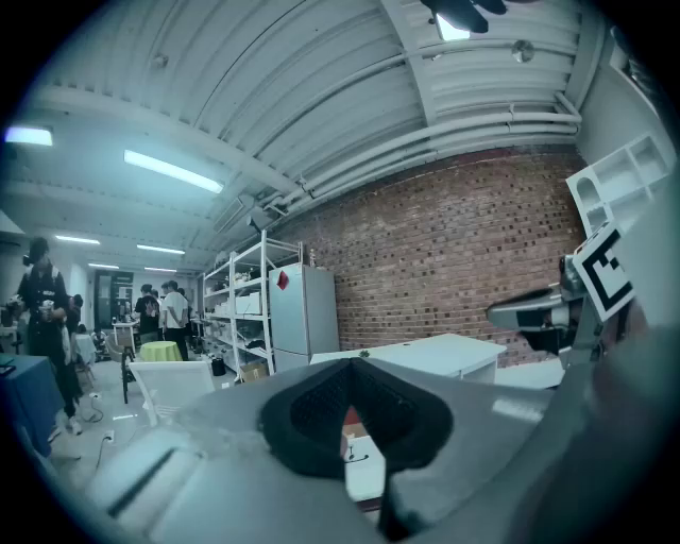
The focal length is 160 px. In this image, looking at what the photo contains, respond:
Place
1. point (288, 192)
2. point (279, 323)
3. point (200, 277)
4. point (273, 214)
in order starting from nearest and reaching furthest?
point (279, 323), point (288, 192), point (273, 214), point (200, 277)

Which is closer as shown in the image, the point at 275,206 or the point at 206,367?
the point at 206,367

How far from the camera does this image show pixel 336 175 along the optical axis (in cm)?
170.5

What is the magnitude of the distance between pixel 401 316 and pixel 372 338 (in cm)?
38.7

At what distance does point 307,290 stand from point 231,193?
2.075m

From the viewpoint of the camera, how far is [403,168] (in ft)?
4.921

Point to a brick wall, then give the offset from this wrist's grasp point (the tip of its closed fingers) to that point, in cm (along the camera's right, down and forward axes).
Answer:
(457, 256), offset (98.6, -20.3, 112.1)

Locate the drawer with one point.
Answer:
(362, 468)

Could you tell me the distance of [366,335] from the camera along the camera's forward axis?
1.621 m

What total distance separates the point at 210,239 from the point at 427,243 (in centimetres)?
446.2

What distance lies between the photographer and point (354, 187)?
1.819 metres

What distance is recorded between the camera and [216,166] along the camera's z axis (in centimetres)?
143.5

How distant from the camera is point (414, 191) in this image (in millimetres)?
1449

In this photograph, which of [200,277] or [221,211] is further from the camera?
[200,277]

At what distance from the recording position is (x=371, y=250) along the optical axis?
1657 mm

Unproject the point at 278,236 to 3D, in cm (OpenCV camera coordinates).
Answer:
(-106.9, -61.5, 249.9)

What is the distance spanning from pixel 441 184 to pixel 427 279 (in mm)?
959

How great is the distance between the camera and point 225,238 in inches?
129.57

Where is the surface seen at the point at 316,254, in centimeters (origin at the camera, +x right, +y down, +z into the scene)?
(-35.9, -24.9, 204.8)
